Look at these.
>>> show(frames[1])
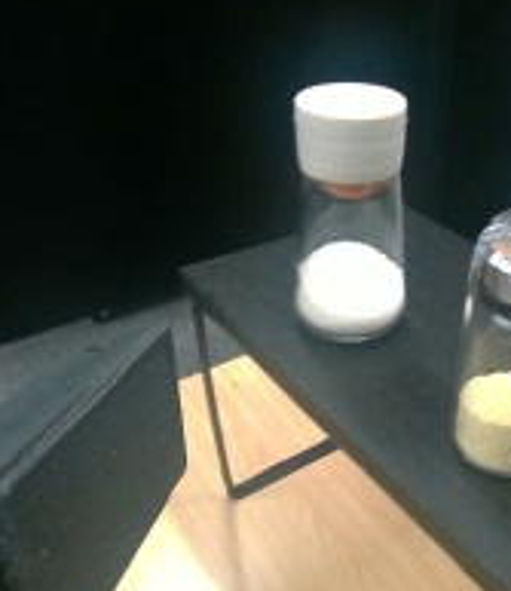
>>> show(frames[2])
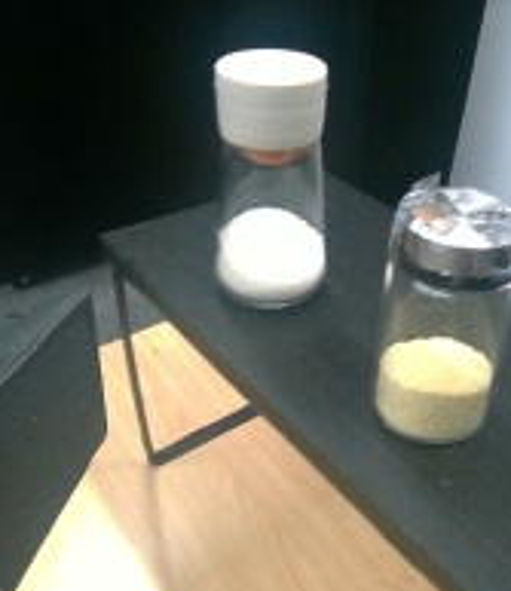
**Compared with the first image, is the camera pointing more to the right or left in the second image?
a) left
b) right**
b

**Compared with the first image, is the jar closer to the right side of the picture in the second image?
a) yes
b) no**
b

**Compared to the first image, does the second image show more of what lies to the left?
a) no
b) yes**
a

